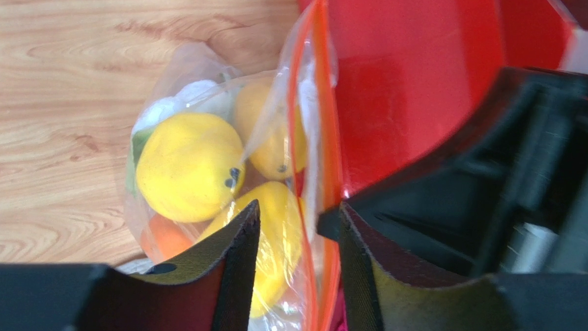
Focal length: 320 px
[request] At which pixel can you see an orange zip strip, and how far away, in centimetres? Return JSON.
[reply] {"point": [323, 99], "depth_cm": 17.5}
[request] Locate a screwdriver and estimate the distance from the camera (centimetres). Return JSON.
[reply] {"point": null, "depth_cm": null}
